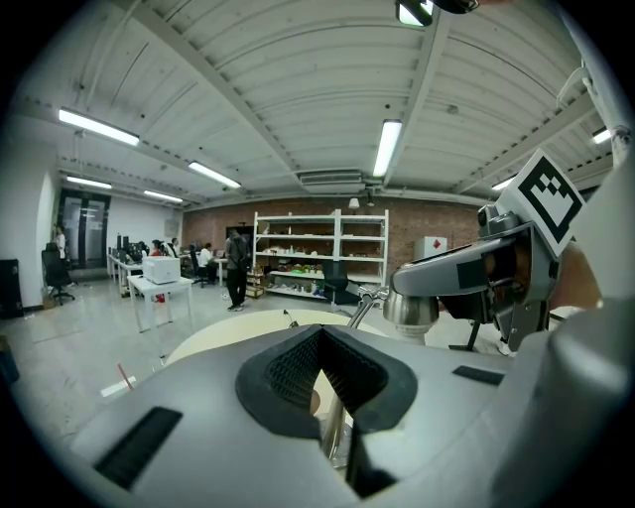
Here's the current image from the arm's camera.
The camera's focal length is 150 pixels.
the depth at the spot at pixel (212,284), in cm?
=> about 367.4 cm
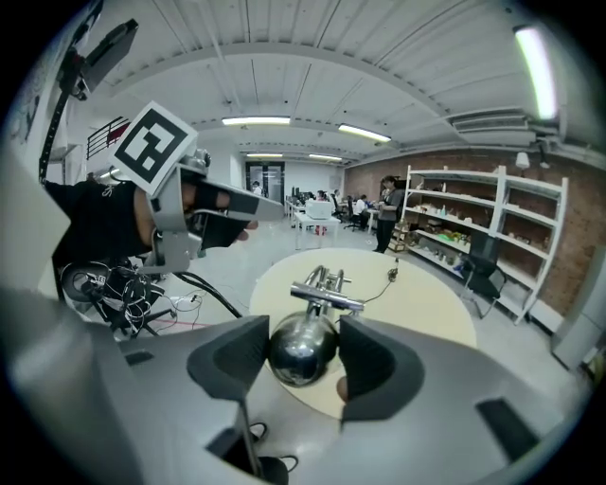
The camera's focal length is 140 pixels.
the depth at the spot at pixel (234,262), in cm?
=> about 230.6 cm
